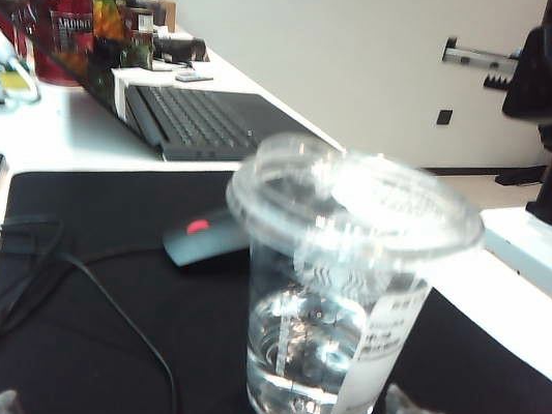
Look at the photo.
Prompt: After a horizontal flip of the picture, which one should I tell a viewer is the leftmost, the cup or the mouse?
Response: The cup

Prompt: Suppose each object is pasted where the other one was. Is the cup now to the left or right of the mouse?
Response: Left

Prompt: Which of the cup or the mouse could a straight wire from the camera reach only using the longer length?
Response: The mouse

